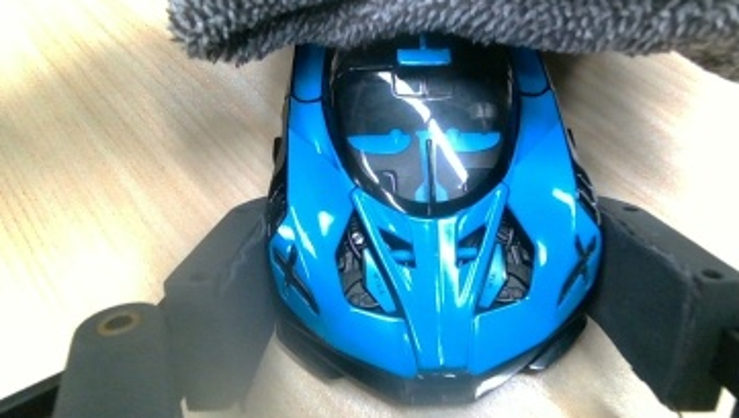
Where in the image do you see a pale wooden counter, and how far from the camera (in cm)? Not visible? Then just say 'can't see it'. (80, 158), 12.9 cm
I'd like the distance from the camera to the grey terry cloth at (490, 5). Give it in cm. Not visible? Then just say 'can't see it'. 8.3 cm
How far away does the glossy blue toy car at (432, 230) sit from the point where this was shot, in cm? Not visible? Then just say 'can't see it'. 7.5 cm
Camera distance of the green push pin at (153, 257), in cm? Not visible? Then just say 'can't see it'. can't see it
